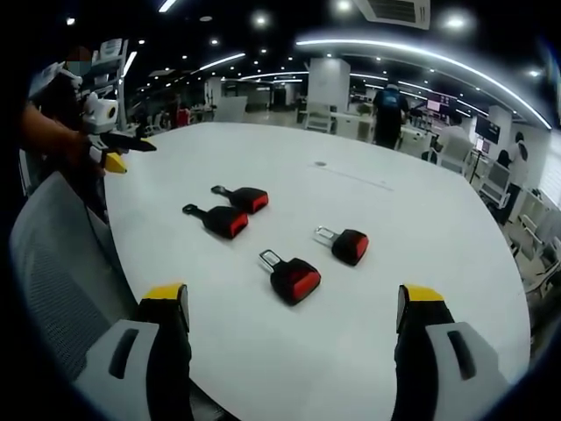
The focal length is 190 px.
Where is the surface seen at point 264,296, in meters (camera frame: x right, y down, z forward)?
(-0.027, 0.112, 0.214)

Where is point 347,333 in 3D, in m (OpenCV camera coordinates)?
(0.070, 0.145, 0.167)

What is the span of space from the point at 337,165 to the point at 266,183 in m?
0.283

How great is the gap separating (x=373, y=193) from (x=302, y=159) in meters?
0.303

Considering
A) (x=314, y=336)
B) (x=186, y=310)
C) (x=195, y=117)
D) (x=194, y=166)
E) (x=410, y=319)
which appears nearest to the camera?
(x=410, y=319)

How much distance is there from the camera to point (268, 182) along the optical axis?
486 millimetres

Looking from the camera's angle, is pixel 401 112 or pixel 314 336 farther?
pixel 401 112

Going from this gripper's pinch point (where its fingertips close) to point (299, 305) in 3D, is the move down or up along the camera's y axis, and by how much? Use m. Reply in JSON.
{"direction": "down", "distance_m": 0.058}

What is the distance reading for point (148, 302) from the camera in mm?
71

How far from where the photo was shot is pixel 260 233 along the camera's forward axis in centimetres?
31.5

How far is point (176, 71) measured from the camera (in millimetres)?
3810

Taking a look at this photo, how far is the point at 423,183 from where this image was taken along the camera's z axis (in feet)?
1.762

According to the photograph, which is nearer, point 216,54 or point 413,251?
point 413,251

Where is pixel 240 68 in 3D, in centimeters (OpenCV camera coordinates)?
(-148.9, -452.7, 469.5)

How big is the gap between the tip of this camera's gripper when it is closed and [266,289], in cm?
11.0

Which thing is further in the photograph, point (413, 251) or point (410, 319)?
point (413, 251)

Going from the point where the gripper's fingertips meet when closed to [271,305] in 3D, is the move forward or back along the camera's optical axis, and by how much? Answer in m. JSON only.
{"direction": "forward", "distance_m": 0.077}

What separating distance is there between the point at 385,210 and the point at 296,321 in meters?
0.319

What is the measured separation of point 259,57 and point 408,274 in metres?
6.643

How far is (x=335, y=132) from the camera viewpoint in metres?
3.168

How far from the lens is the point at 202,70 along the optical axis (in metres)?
4.140

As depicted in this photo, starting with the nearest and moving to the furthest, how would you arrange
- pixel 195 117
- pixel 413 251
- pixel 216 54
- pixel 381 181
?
pixel 413 251
pixel 381 181
pixel 195 117
pixel 216 54

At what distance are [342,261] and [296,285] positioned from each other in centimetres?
9.8

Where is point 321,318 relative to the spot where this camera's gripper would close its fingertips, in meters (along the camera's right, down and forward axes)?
(0.037, 0.070, 0.061)

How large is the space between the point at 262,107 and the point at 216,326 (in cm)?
594.9

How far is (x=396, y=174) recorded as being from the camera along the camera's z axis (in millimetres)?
582

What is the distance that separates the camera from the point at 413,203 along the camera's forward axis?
41.8 centimetres
